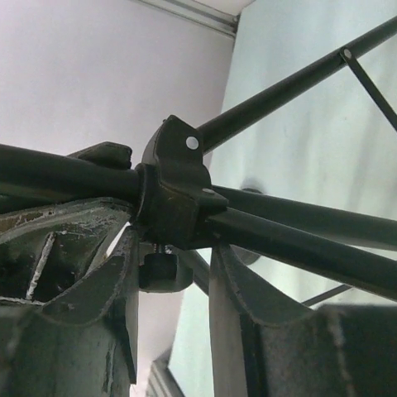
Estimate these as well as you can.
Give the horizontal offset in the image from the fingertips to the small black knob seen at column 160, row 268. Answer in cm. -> It's 0.7 centimeters left.
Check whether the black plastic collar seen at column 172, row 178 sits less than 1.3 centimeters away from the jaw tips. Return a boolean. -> false
